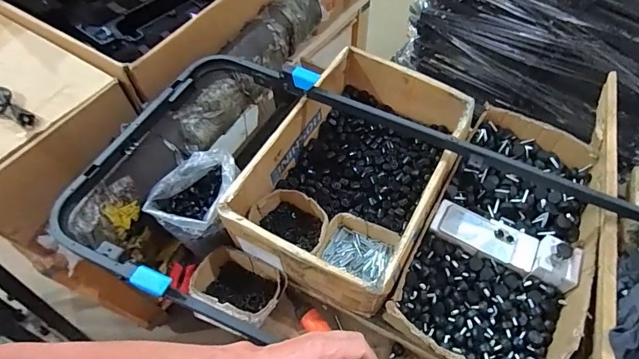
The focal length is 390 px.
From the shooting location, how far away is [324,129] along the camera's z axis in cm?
100.8

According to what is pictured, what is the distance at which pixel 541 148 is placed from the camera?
0.91 meters

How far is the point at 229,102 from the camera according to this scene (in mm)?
896

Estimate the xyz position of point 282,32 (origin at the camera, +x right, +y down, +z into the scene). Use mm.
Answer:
(-86, -362, 1013)

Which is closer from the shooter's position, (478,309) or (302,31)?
(478,309)

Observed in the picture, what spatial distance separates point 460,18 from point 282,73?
0.96m

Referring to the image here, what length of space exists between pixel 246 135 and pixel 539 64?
1052 millimetres

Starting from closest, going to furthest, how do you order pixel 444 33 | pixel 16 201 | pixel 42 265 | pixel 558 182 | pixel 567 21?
pixel 558 182 < pixel 16 201 < pixel 42 265 < pixel 567 21 < pixel 444 33

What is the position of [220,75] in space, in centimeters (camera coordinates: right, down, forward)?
(-20.6, -22.1, 89.1)

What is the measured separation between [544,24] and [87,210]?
138.5cm

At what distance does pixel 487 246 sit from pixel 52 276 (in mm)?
943

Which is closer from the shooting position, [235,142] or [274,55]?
[274,55]

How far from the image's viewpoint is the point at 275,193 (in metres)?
0.87

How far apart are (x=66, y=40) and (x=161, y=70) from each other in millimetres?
176

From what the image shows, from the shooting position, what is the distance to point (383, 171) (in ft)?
3.06

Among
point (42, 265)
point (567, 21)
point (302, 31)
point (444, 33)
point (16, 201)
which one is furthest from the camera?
point (444, 33)

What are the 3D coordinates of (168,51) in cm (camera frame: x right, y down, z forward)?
(-31.3, -26.9, 89.5)

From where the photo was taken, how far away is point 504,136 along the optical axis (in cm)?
93.4

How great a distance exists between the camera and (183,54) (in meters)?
0.95

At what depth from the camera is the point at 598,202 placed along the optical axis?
717 millimetres

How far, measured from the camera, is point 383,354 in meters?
0.79

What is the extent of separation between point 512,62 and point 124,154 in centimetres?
130.7

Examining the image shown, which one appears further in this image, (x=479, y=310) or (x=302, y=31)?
(x=302, y=31)
